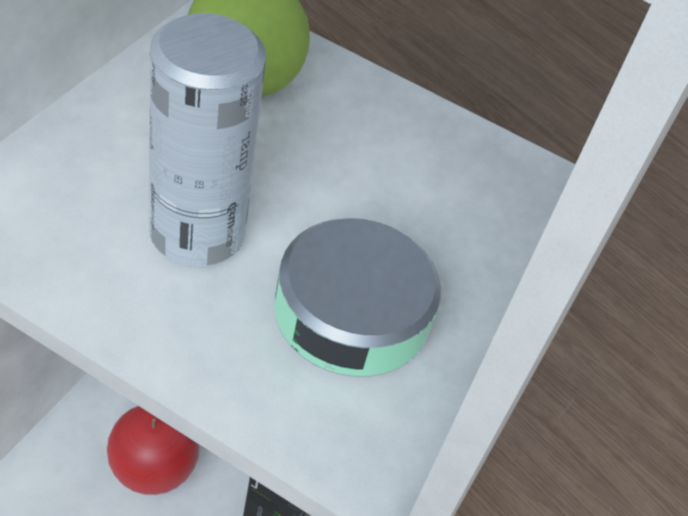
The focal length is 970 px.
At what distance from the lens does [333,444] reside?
473 mm

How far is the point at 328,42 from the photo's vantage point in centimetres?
67.4

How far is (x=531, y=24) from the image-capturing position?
130.0 cm

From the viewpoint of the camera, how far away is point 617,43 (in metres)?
1.303

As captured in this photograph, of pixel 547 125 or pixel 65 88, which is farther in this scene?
pixel 547 125

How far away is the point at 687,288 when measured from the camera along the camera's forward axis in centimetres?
103.4

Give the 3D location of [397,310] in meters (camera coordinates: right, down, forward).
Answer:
(0.027, 0.027, 0.488)

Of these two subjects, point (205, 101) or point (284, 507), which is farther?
point (284, 507)

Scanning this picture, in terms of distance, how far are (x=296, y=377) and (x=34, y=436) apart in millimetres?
385

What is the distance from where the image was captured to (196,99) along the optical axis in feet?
1.425

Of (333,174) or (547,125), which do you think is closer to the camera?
(333,174)

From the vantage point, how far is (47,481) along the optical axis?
2.526 ft

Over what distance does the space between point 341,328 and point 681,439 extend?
554 mm

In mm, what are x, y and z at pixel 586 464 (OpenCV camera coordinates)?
(219, 187, 875)

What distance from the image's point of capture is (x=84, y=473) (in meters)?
0.779

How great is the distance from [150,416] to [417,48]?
0.663m

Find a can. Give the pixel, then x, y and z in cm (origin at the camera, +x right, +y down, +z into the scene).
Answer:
(202, 136), at (-6.6, -5.7, 45.1)

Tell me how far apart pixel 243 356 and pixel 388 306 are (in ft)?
0.259
